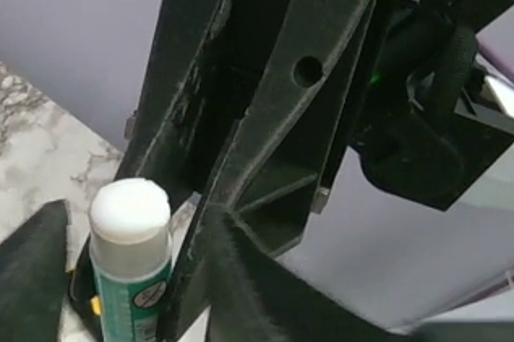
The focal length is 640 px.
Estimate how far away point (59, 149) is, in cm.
69.9
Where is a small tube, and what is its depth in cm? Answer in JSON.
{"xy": [132, 247], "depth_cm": 13.9}
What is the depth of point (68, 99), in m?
0.776
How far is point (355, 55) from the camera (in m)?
0.192
